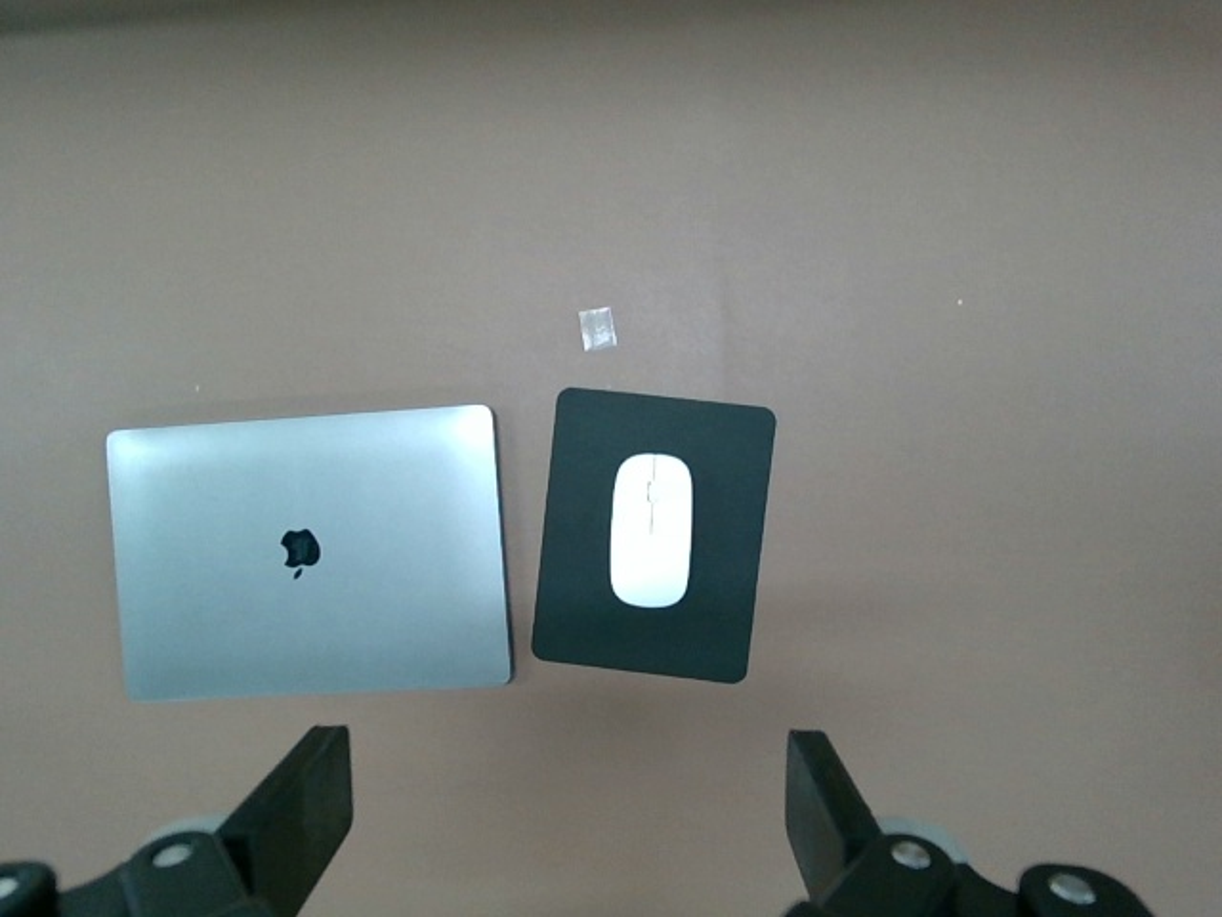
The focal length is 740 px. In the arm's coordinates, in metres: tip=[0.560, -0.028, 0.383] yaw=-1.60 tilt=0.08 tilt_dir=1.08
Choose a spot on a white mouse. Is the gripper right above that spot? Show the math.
White mouse: pixel (652, 505)
Where the gripper would land: (640, 524)
Offset right in the picture ≈ 0.009 m
Offset up in the picture ≈ 0.013 m
Picture right, in the arm's axes = (cos(yaw), sin(yaw)) = (cos(-1.60), sin(-1.60)) = (-0.029, -1.000)
Picture up, in the arm's axes = (-sin(yaw), cos(yaw)) = (1.000, -0.029)
Move = offset right * picture right + offset up * picture up = 0.009 * (-0.029, -1.000) + 0.013 * (1.000, -0.029) = (0.013, -0.009) m
New position = tip + move = (0.560, -0.028) + (0.013, -0.009) = (0.573, -0.037) m
Distance to move = sqrt(0.013^2 + (-0.009)^2) = 0.016 m
Lined up (within 0.02 m)? 0.016 < 0.02, so yes
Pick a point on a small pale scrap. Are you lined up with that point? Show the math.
Small pale scrap: pixel (596, 319)
Where the gripper would land: (640, 524)
Offset right in the picture ≈ -0.031 m
Offset up in the picture ≈ 0.150 m
Picture right, in the arm's axes = (cos(yaw), sin(yaw)) = (cos(-1.60), sin(-1.60)) = (-0.029, -1.000)
Picture up, in the arm's axes = (-sin(yaw), cos(yaw)) = (1.000, -0.029)
Move = offset right * picture right + offset up * picture up = -0.031 * (-0.029, -1.000) + 0.150 * (1.000, -0.029) = (0.151, 0.027) m
New position = tip + move = (0.560, -0.028) + (0.151, 0.027) = (0.711, -0.001) m
Distance to move = sqrt(0.151^2 + 0.027^2) = 0.153 m
Lined up (within 0.02 m)? 0.153 >= 0.02, so no
